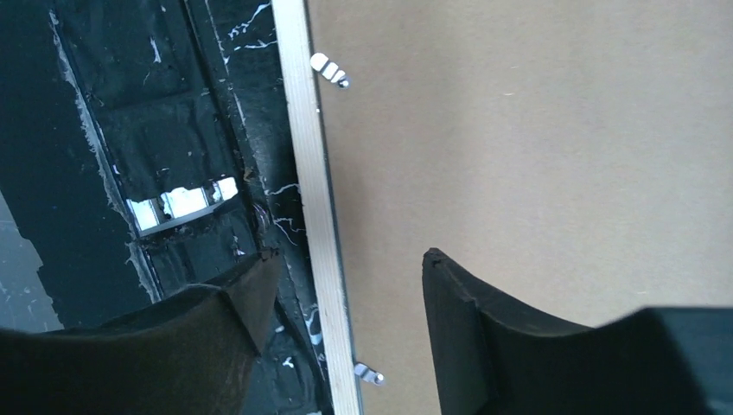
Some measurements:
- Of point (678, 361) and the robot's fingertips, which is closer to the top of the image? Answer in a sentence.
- The robot's fingertips are closer to the top edge than point (678, 361).
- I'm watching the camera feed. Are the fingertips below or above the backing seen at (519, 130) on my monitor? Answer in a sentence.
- In the picture, the fingertips are below the backing seen at (519, 130).
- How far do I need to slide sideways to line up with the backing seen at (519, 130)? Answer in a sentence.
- In the left-right direction, the backing seen at (519, 130) is displaced from the claw by 0.098 metres right.
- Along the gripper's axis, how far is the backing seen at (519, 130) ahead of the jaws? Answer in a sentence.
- Along the tool axis, the backing seen at (519, 130) sits beyond the tool tip by 0.093 metres.
